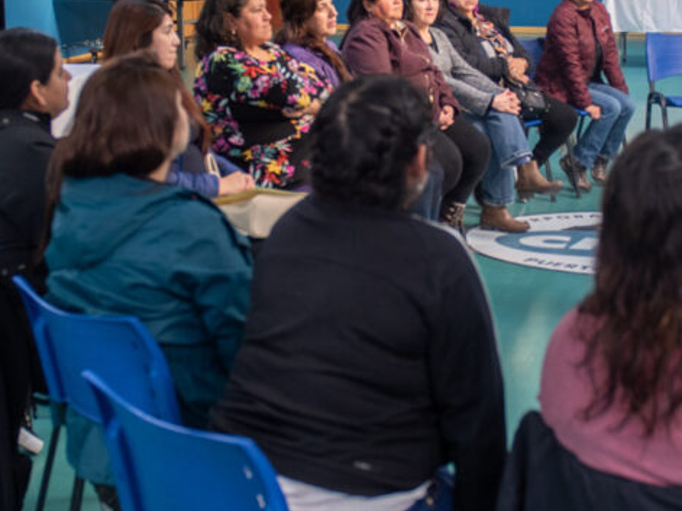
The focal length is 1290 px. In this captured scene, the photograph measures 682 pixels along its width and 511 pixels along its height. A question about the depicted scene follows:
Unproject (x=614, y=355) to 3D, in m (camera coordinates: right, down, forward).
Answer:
(0.33, 0.12, 1.54)

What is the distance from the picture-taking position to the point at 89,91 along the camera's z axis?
2.46 metres

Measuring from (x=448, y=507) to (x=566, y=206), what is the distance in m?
4.65

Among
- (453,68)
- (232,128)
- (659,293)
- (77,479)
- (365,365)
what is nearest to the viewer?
(659,293)

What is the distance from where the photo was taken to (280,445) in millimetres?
1869

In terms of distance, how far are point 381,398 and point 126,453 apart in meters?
0.41

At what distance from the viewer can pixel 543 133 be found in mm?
6641

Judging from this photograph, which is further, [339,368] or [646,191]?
[339,368]

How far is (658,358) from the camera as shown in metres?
1.51

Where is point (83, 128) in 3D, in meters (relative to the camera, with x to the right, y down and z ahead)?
(-0.47, -0.23, 2.43)

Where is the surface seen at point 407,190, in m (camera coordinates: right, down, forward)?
(0.10, -0.10, 1.98)

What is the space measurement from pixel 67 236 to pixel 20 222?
1.86ft

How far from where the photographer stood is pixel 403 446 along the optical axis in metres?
1.87

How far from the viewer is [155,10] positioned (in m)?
3.99

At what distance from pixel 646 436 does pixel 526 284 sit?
3593mm

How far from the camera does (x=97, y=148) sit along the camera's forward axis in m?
2.41

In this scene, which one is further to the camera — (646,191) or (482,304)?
(482,304)

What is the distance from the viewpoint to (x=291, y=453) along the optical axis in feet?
6.09

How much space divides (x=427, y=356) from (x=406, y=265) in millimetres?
137

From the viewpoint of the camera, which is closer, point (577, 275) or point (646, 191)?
point (646, 191)

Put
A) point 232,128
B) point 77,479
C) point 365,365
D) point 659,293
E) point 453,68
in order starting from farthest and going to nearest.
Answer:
point 453,68, point 232,128, point 77,479, point 365,365, point 659,293

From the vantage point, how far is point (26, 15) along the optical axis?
440 inches
